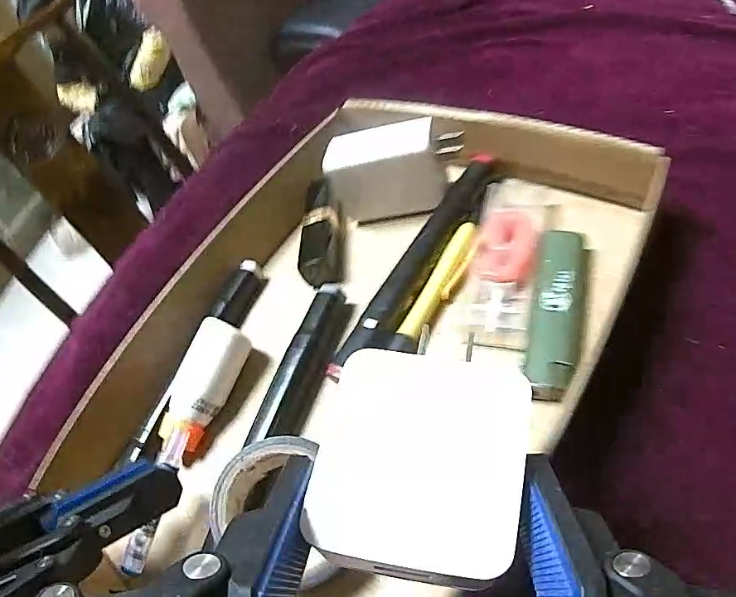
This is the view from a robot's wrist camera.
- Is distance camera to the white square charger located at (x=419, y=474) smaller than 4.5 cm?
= No
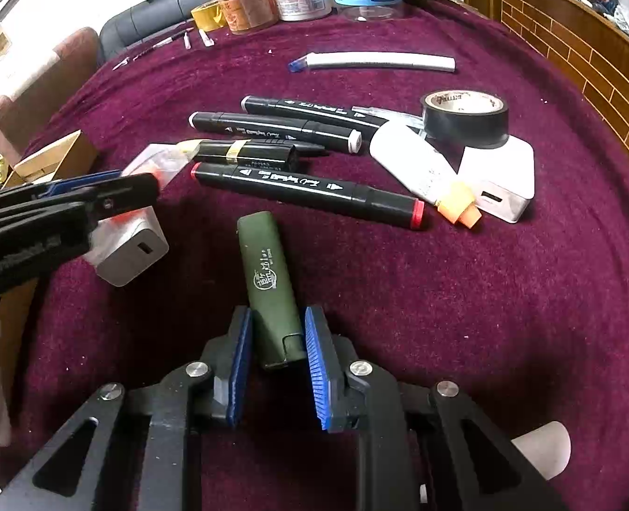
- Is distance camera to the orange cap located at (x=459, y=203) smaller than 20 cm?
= Yes
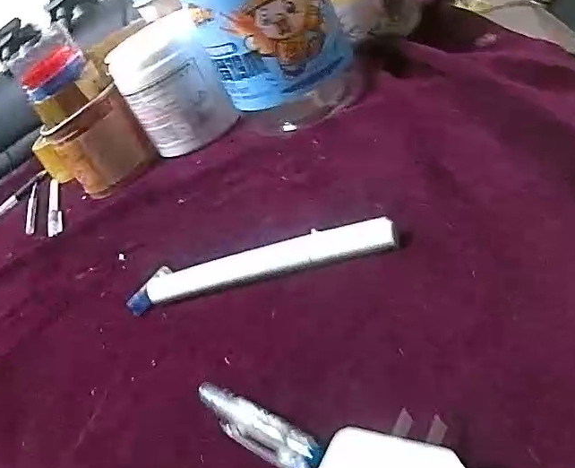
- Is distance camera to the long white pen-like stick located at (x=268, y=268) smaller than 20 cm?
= No
